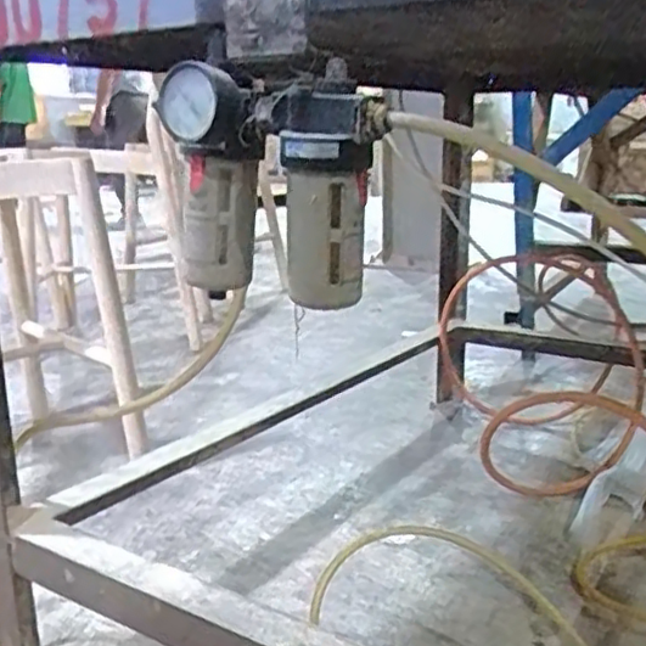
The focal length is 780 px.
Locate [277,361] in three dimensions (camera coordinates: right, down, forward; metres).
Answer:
(-0.126, 0.110, 2.192)

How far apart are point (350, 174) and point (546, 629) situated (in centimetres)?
75.5

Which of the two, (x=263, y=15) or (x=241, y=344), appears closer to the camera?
(x=263, y=15)

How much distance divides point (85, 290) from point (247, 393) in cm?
87.4

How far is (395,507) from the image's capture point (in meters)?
1.328

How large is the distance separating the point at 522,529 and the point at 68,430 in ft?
3.053

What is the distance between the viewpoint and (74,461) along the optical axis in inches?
60.66

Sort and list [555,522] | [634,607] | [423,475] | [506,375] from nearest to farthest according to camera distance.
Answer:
[634,607], [555,522], [423,475], [506,375]

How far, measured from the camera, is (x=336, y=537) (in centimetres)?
122.5

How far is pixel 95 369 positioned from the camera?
80.40 inches

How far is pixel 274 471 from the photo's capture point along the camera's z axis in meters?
1.471

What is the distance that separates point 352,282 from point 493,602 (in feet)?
2.342

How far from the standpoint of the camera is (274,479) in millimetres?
1453

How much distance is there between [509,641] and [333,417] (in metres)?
0.819

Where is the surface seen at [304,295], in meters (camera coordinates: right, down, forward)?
(-0.012, -0.019, 0.537)

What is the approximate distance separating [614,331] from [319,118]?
1249 millimetres

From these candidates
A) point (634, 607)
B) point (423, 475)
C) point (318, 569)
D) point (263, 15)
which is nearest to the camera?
point (263, 15)

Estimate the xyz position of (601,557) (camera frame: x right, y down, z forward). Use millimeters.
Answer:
(429, 362, 1175)

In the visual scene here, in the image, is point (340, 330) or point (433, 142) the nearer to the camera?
point (433, 142)

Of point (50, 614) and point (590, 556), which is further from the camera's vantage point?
point (590, 556)

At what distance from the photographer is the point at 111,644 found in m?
0.998

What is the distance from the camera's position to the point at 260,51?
50.0 cm

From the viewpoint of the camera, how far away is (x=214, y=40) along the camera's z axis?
1.735ft
